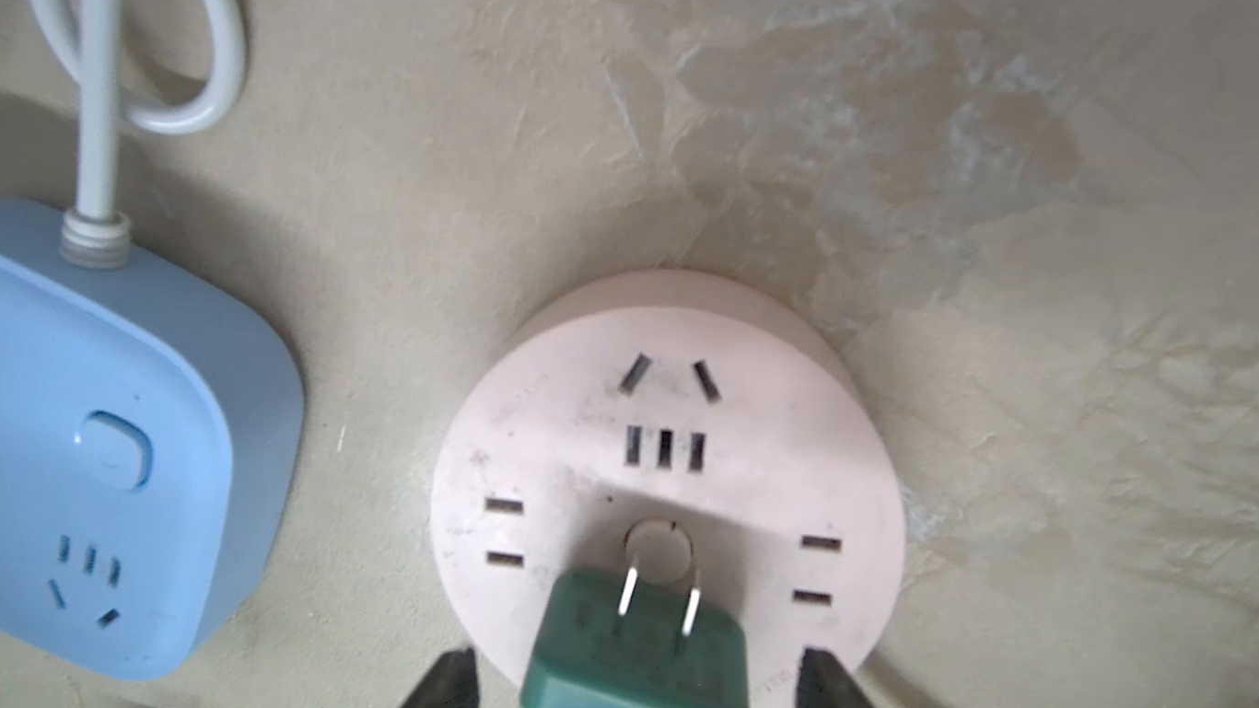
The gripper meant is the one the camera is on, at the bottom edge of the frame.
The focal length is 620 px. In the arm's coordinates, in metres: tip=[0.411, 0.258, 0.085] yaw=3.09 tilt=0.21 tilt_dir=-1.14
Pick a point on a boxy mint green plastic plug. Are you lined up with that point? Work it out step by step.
Boxy mint green plastic plug: at (637, 701)
Spot straight below the gripper: (658, 553)
Error right in the image ~ -0.001 m
Error up in the image ~ -0.014 m
Image right, in the arm's axes = (cos(yaw), sin(yaw)) = (cos(3.09), sin(3.09)) = (-0.999, 0.052)
Image up, in the arm's axes = (-sin(yaw), cos(yaw)) = (-0.052, -0.999)
Move = error right * image right + error up * image up = -0.001 * (-0.999, 0.052) + (-0.014) * (-0.052, -0.999) = (0.002, 0.014) m
New position = tip + move = (0.411, 0.258) + (0.002, 0.014) = (0.413, 0.272) m
Distance to move = sqrt(0.002**2 + 0.014**2) = 0.014 m
Lined up (within 0.02 m)? 0.014 < 0.02, so yes
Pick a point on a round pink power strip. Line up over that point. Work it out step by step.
Round pink power strip: at (668, 401)
Spot straight below the gripper: (658, 553)
Error right in the image ~ 0.001 m
Error up in the image ~ 0.032 m
Image right, in the arm's axes = (cos(yaw), sin(yaw)) = (cos(3.09), sin(3.09)) = (-0.999, 0.052)
Image up, in the arm's axes = (-sin(yaw), cos(yaw)) = (-0.052, -0.999)
Move = error right * image right + error up * image up = 0.001 * (-0.999, 0.052) + 0.032 * (-0.052, -0.999) = (-0.003, -0.032) m
New position = tip + move = (0.411, 0.258) + (-0.003, -0.032) = (0.408, 0.226) m
Distance to move = sqrt((-0.003)**2 + (-0.032)**2) = 0.032 m
Already lined up (within 0.02 m)? 0.032 >= 0.02, so no
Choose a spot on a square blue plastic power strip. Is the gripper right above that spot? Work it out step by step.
Square blue plastic power strip: at (60, 416)
Spot straight below the gripper: (658, 553)
Error right in the image ~ -0.130 m
Error up in the image ~ 0.023 m
Image right, in the arm's axes = (cos(yaw), sin(yaw)) = (cos(3.09), sin(3.09)) = (-0.999, 0.052)
Image up, in the arm's axes = (-sin(yaw), cos(yaw)) = (-0.052, -0.999)
Move = error right * image right + error up * image up = -0.130 * (-0.999, 0.052) + 0.023 * (-0.052, -0.999) = (0.129, -0.030) m
New position = tip + move = (0.411, 0.258) + (0.129, -0.030) = (0.540, 0.228) m
Distance to move = sqrt(0.129**2 + (-0.030)**2) = 0.132 m
Lined up (within 0.02 m)? 0.132 >= 0.02, so no
